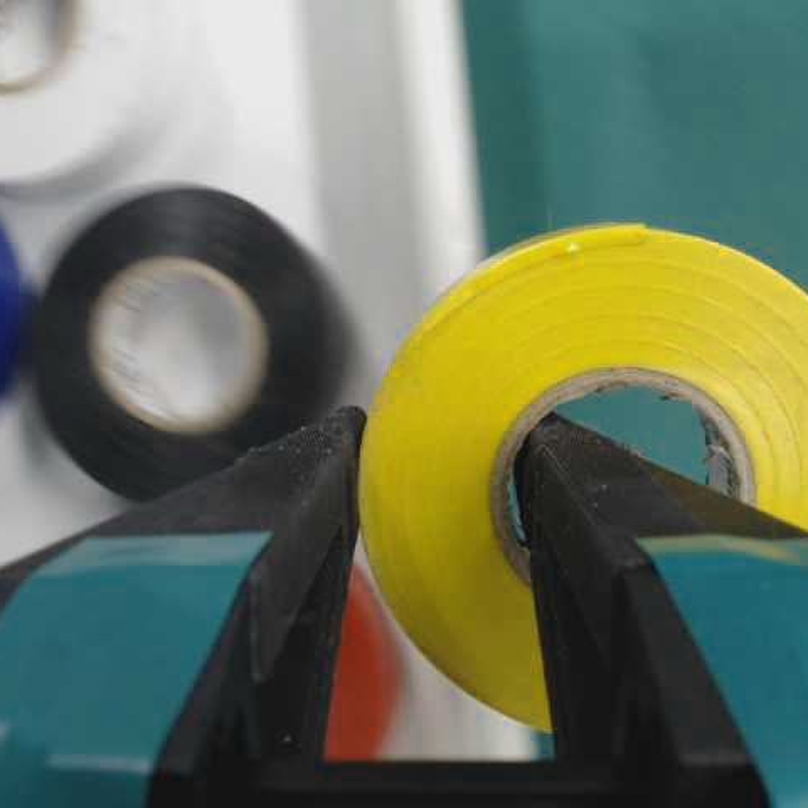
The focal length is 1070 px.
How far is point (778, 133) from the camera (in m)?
0.239
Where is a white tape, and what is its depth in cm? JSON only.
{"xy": [21, 93], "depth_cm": 24.3}
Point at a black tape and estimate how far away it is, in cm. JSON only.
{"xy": [137, 458], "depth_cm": 23.5}
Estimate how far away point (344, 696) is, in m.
0.226
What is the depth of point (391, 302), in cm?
24.7
